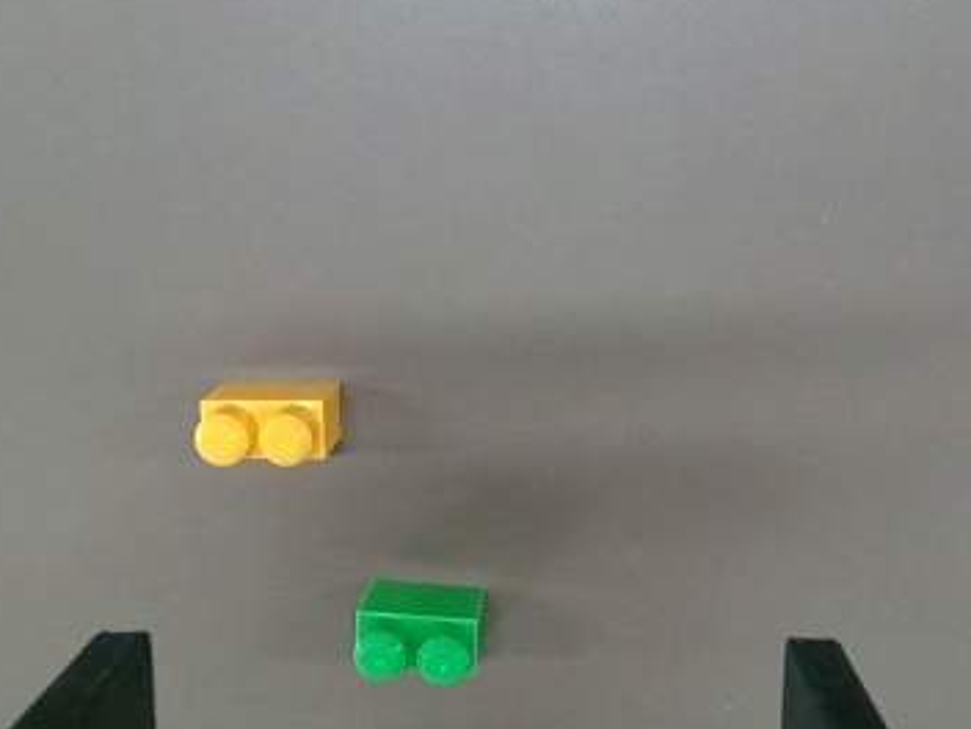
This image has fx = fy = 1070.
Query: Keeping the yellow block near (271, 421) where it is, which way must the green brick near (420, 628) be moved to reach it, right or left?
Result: left
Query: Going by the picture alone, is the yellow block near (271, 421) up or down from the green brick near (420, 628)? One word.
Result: up
